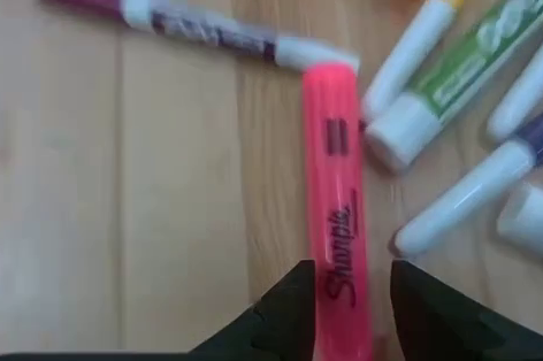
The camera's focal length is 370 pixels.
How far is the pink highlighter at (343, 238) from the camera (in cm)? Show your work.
Physical size: about 1.6 cm
Endpoints: (311, 240), (365, 237)
Apparent size = sqrt((365 - 311)^2 + (240 - 237)^2) = 54 px
Distance = focal length * physical size / apparent size = 370 * 1.6 / 54 = 11.0 cm
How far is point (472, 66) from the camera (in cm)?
11.8
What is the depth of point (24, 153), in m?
0.138
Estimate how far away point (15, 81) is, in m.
0.143
